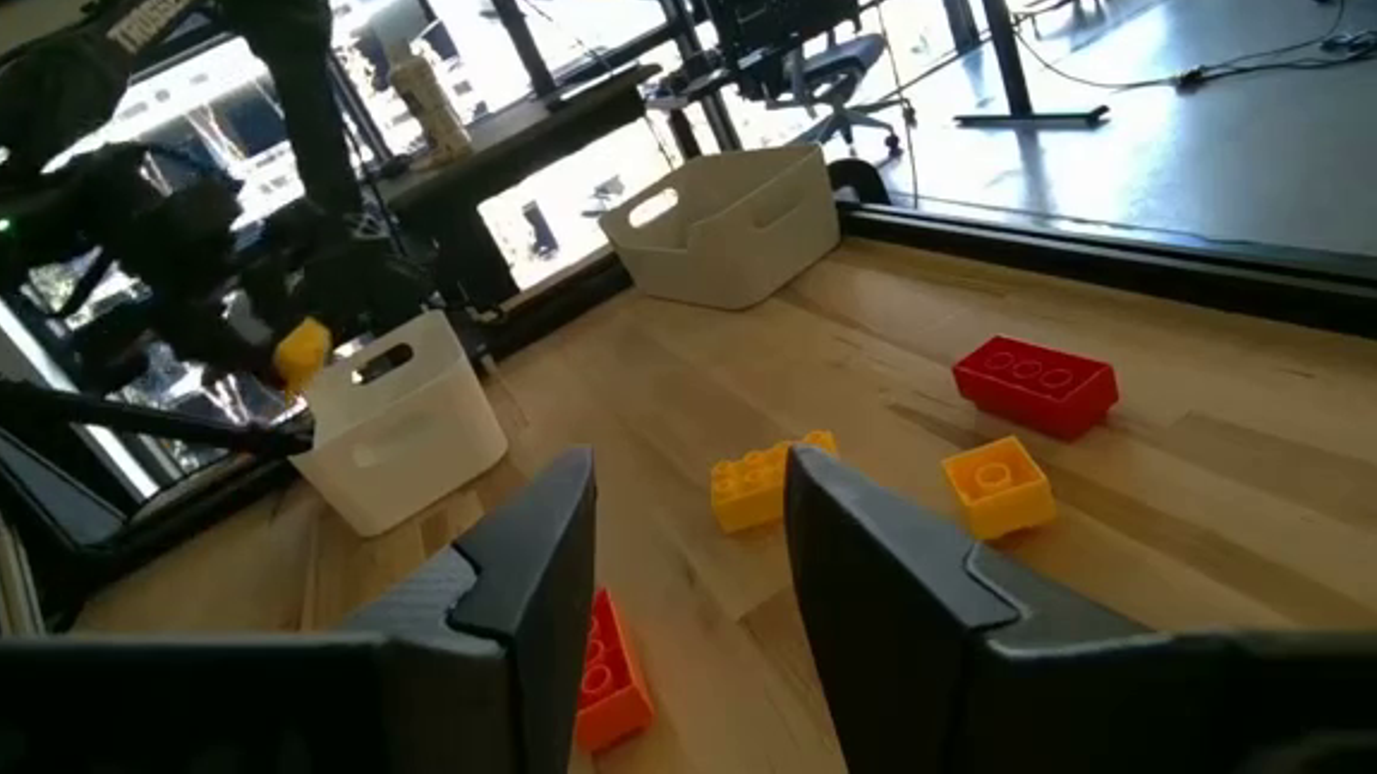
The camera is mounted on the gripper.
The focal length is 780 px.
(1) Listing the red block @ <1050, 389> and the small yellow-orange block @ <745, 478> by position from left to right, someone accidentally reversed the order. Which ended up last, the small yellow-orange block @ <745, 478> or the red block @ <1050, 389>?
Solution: the small yellow-orange block
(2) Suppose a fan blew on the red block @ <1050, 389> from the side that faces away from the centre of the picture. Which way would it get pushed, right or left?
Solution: left
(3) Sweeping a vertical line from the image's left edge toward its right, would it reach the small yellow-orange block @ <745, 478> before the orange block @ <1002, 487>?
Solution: yes
